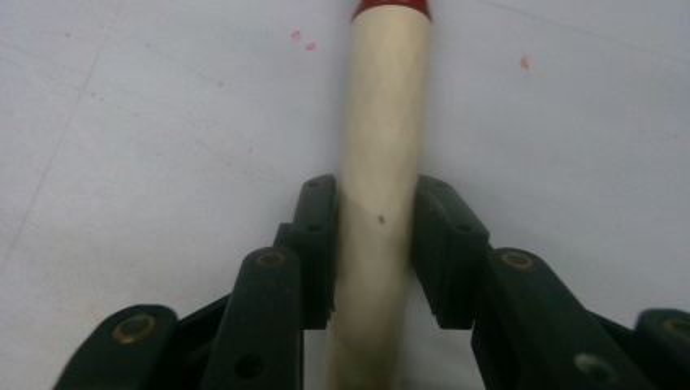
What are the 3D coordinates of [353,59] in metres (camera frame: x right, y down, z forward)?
(0.002, -0.034, 0.089)

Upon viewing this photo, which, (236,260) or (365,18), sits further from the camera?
(236,260)

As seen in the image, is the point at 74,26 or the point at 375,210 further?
the point at 74,26

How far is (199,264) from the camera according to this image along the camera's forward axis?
110 mm

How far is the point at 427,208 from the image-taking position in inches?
3.26

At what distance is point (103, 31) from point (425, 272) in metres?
0.130

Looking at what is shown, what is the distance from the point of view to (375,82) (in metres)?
0.086

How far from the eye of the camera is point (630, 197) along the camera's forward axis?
0.113m

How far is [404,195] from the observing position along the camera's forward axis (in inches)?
3.42

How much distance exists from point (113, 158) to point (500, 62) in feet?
0.431

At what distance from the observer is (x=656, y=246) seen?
11.2 centimetres

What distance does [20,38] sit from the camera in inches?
4.67

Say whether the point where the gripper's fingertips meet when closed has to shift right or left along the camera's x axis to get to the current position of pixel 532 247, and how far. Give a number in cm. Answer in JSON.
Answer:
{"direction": "right", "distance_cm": 5.1}

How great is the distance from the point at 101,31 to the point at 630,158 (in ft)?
0.594

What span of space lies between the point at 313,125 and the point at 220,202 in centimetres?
3.9

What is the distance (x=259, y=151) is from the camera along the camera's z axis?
114 mm

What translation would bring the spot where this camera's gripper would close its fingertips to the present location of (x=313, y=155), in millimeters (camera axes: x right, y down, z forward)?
(-19, -19, 2)

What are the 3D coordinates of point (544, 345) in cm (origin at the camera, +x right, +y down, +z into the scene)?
(2.9, 2.2, 5.1)

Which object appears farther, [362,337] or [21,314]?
[21,314]

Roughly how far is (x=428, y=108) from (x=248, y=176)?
0.206ft

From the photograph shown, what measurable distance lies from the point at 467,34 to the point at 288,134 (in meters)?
0.069

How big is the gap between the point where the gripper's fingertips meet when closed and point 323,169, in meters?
0.021

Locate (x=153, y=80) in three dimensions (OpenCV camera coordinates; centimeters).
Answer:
(-6.3, -3.8, 11.7)

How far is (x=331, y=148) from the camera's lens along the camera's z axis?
4.51 inches

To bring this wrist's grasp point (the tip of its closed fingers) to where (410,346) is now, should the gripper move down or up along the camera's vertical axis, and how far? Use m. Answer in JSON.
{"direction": "down", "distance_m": 0.041}
